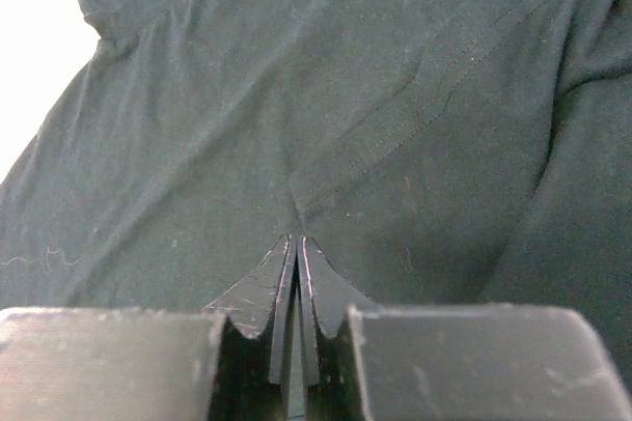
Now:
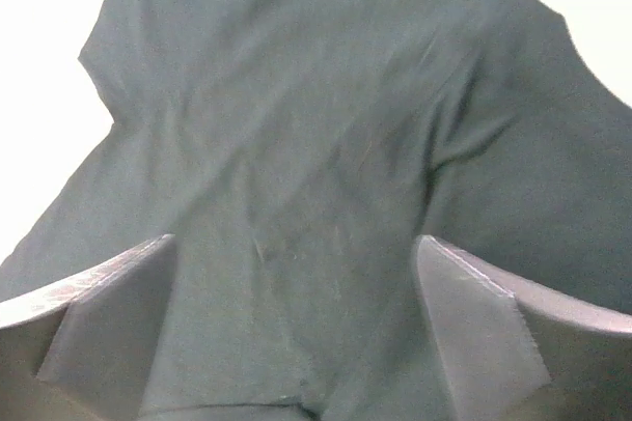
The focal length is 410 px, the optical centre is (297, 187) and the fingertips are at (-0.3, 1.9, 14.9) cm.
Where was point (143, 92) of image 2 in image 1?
[138, 3]
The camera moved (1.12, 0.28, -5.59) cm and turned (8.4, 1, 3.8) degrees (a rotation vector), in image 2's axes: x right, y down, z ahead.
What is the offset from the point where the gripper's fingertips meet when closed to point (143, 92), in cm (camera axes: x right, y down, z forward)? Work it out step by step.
In image 1: (138, 3)
Lens distortion: small
Corrected for the turn = (138, 3) rotated by (-8.4, -1, -3.8) degrees = (129, 81)
Disparity in x = 129 - 143 = -14 px
Pixels from centre = 129 - 297 = -168 px
Depth = (focal length · move right - pixels from centre · move ahead) / disparity = (410 · 1.12 - (-168) · (-5.59)) / (-14) = (459.2 - 939.12) / (-14) = -479.92 / (-14) = 34.3 cm
Right of the camera = (x - centre x) · depth / focal length = (143 - 297) · 34.3 / 410 = -12.9 cm
Down from the camera = (y - centre y) · depth / focal length = (92 - 187) · 34.3 / 410 = -7.9 cm
Offset = (right, down, depth) - fingertips = (-12.9, -7.9, 34.3) - (-0.3, 1.9, 14.9) = (-12.6, -9.8, 19.4) cm
Would the fingertips close on that exact spot? no
